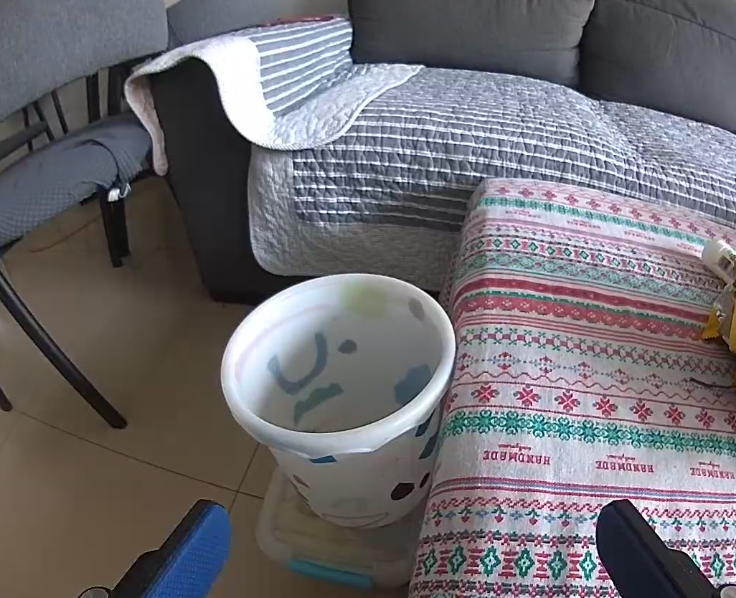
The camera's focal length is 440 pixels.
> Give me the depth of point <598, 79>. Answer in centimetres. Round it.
85 cm
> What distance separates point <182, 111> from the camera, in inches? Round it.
25 in
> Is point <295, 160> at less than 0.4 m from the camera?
no
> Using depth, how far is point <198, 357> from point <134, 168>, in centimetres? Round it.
36 cm
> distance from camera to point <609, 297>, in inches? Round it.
14 in
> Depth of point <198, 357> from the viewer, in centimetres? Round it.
78 cm
